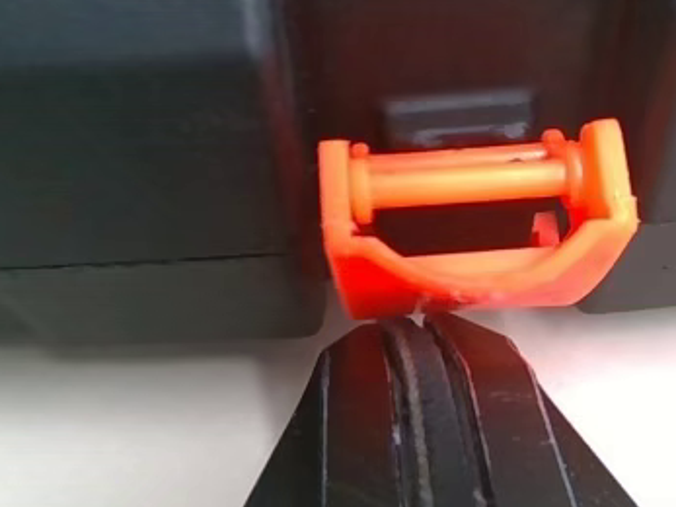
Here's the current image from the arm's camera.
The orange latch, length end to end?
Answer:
3 cm
